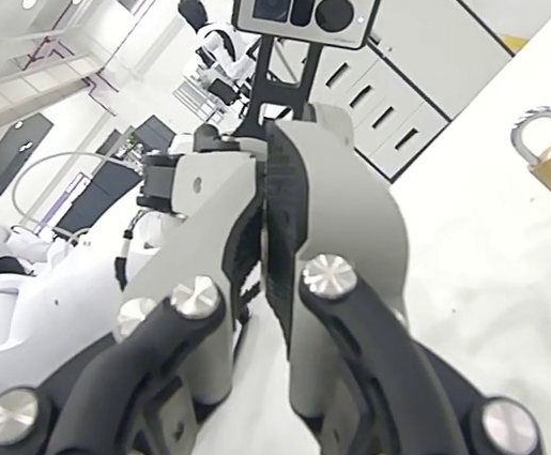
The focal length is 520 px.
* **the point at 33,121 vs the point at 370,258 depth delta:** 522 centimetres.
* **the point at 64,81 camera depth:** 552 centimetres.
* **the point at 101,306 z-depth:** 38 centimetres.
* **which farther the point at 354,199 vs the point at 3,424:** The point at 354,199.
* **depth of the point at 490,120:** 49 centimetres.
